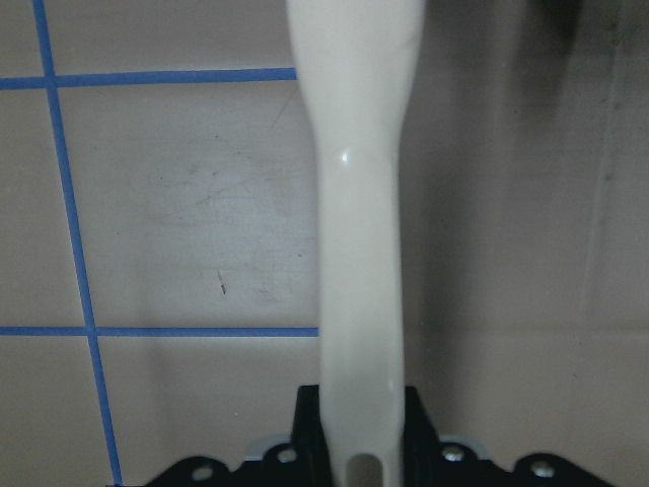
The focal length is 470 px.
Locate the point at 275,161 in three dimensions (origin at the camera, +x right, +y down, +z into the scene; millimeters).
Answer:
(-46, -75, 418)

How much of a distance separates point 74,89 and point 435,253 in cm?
35.2

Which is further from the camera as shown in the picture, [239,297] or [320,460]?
[239,297]

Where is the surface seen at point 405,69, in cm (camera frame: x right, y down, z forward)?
(2.1, -4.7, 12.6)

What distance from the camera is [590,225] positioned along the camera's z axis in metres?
0.42

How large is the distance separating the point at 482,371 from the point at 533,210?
16.4 centimetres

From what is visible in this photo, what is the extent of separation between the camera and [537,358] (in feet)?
1.49

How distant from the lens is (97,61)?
404 mm

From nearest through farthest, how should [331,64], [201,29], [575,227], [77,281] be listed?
[331,64]
[201,29]
[575,227]
[77,281]

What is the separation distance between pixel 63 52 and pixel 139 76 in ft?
0.22

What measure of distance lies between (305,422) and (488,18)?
0.36 metres

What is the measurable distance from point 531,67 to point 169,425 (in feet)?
1.60

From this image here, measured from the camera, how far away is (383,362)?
12.5cm

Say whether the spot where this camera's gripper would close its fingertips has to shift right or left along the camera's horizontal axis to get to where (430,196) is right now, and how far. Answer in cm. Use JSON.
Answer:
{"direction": "right", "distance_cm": 8.0}

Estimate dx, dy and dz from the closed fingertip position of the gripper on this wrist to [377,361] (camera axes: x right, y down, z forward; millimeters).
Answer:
(1, -27, -36)

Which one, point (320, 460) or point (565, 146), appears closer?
point (320, 460)

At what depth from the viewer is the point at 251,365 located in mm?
473

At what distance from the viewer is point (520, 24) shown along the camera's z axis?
0.38 m

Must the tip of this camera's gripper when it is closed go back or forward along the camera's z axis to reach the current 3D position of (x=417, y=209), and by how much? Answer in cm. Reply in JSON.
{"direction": "forward", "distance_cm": 26.2}

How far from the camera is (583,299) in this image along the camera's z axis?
1.425 ft

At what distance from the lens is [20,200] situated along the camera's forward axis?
1.443 ft

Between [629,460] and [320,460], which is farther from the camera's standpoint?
[629,460]

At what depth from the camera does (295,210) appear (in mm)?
428

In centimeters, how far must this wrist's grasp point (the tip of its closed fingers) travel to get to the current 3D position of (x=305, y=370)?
32.0

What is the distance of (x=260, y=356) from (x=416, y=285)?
0.17 m

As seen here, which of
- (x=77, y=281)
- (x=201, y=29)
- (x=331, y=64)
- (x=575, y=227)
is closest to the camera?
(x=331, y=64)

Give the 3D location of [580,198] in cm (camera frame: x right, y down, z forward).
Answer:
(22.2, -4.1, 41.1)
